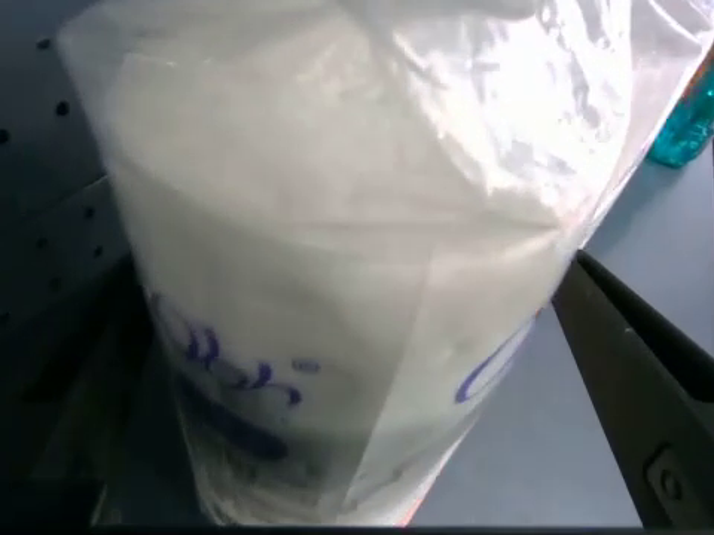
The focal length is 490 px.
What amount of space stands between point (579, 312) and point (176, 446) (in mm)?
155

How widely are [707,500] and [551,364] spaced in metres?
0.17

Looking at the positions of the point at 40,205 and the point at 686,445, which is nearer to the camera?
the point at 686,445

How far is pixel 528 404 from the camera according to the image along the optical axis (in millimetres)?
222

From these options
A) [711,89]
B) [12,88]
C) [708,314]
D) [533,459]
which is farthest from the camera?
[711,89]

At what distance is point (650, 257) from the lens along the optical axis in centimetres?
31.0

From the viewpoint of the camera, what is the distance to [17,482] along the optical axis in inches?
2.38

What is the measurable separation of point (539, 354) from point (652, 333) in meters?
0.15

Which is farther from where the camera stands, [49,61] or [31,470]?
[49,61]

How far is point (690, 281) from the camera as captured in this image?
297 mm

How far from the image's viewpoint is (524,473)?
0.652ft

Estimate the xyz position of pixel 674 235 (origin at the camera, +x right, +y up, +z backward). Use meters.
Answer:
(0.205, 0.021, -0.330)

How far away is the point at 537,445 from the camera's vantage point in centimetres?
20.8

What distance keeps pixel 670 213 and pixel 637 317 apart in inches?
11.80

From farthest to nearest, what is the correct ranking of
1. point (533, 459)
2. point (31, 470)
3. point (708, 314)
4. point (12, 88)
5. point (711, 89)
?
point (711, 89) > point (708, 314) > point (533, 459) > point (12, 88) > point (31, 470)

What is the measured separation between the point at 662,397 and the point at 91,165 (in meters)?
0.21

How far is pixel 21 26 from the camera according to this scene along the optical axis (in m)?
0.16

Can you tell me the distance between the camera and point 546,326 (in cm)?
25.9

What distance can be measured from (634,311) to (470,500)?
0.392 ft

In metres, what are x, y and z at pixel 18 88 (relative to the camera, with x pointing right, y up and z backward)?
(-0.120, 0.064, -0.164)

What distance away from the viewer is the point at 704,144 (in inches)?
15.36

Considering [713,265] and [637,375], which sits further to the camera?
[713,265]

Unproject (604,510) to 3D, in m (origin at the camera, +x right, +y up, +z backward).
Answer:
(0.095, -0.094, -0.193)
